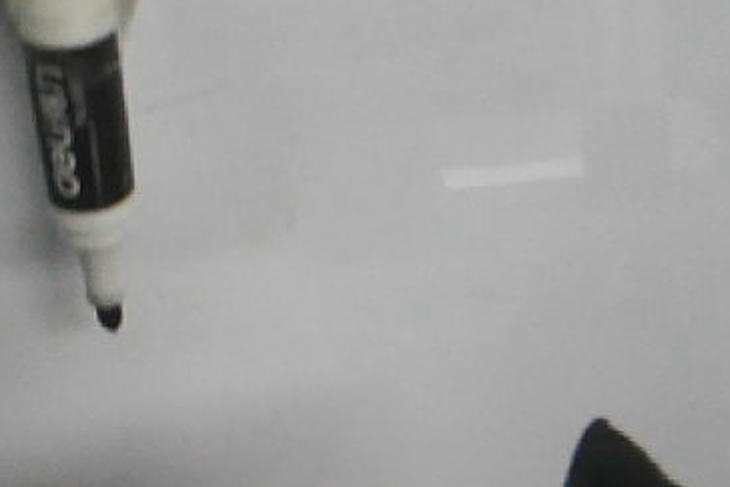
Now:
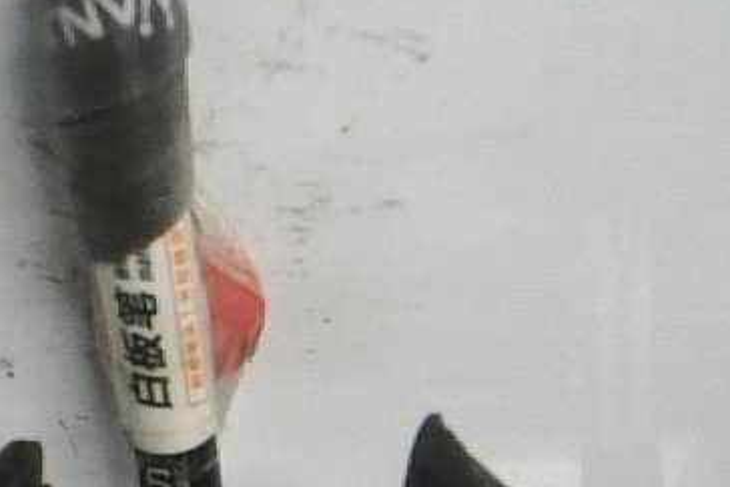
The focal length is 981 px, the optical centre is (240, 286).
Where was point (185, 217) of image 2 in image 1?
out of view
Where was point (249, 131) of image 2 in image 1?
out of view
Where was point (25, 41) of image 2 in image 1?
out of view
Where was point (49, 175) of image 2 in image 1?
out of view
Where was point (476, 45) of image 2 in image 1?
out of view
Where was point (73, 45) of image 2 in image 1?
out of view
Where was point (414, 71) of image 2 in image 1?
out of view
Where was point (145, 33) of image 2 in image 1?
out of view
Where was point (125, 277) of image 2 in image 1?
out of view
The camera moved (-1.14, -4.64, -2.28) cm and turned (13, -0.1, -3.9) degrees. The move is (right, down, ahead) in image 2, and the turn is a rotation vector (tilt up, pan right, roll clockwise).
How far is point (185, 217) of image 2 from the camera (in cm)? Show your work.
Match in image 1: out of view, so can't triangulate
Estimated depth ≈ 14.5 cm
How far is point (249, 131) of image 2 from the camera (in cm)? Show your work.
Match in image 1: out of view, so can't triangulate
Estimated depth ≈ 16.4 cm
